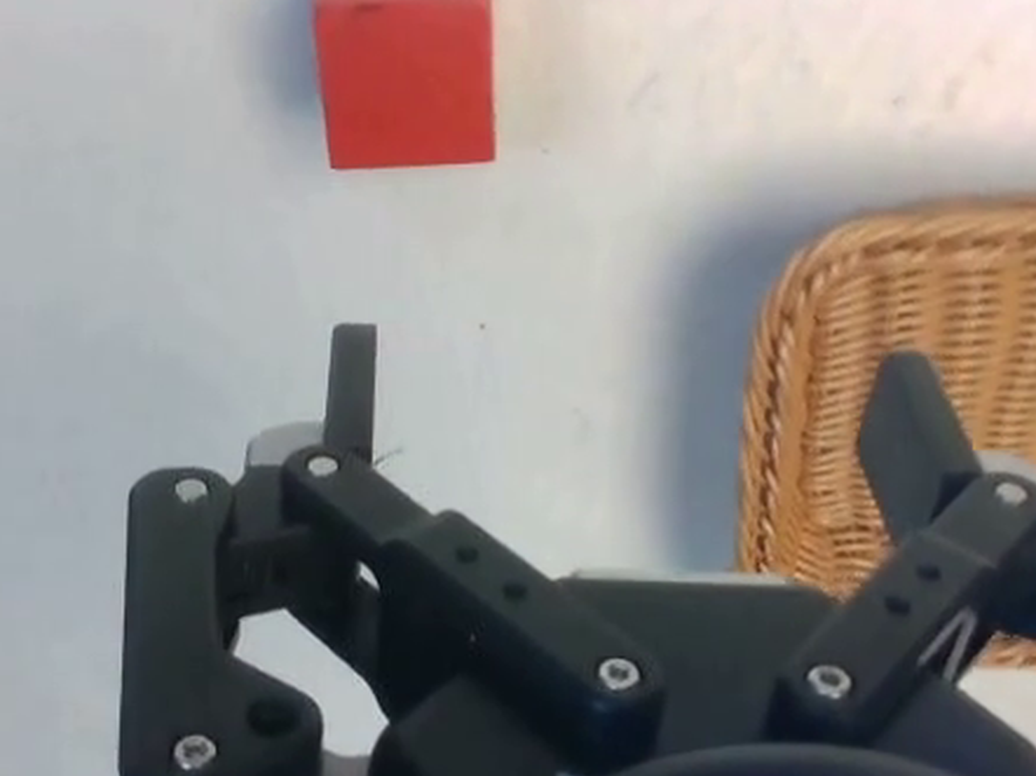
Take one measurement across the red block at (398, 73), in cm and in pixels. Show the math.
Actual span ≈ 4.9 cm
Endpoints: (320, 75), (491, 71)
Span in pixels = √((491 − 320)² + (75 − 71)²) = 171 px
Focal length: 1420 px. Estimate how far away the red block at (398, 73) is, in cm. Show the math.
Distance = focal length × actual span / span in pixels = 1420 × 4.9 / 171 = 40.7 cm
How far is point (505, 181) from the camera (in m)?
0.483
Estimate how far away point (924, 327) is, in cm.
50.7
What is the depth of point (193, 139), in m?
0.473
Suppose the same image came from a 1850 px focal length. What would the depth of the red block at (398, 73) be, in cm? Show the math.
Distance = focal length × actual span / span in pixels = 1850 × 4.9 / 171 = 53.0 cm
